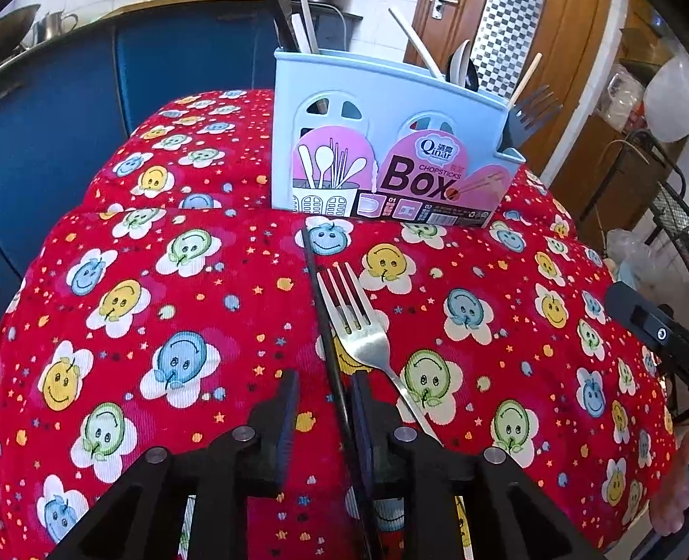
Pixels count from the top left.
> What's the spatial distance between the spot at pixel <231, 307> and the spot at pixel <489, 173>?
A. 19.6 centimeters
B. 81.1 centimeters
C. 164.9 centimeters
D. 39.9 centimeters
A. 19.6 centimeters
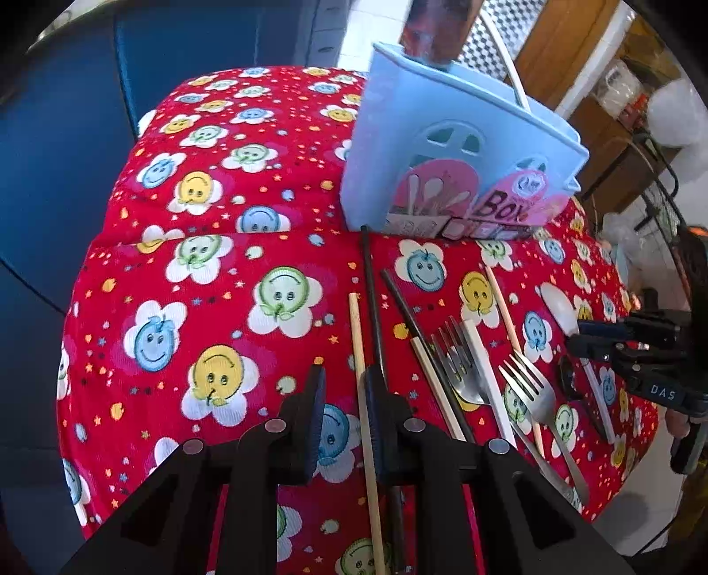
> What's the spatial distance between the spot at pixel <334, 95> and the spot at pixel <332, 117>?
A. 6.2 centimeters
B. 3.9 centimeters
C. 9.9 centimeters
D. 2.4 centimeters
A. 6.2 centimeters
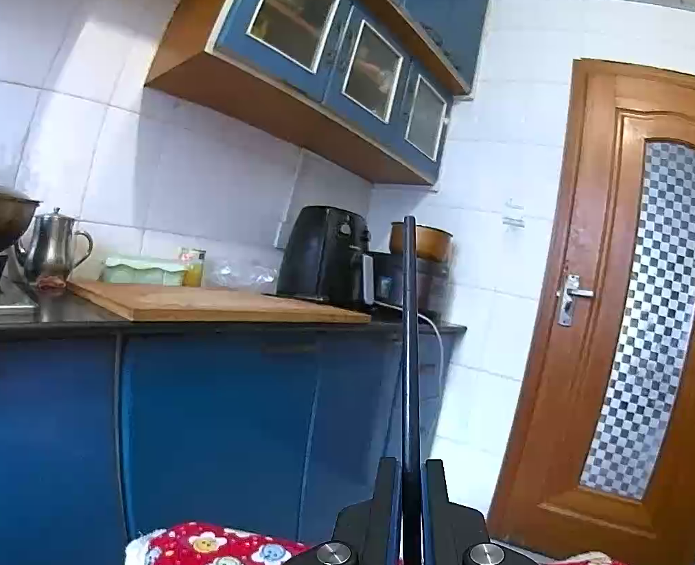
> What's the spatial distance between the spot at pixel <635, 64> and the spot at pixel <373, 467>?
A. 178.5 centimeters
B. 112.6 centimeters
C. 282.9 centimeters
A. 178.5 centimeters
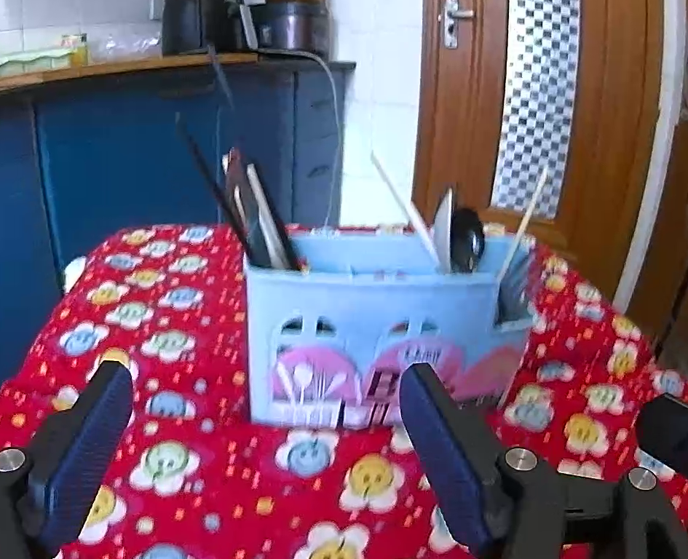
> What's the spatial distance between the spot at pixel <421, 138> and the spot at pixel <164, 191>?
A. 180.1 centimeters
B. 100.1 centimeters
B. 100.1 centimeters
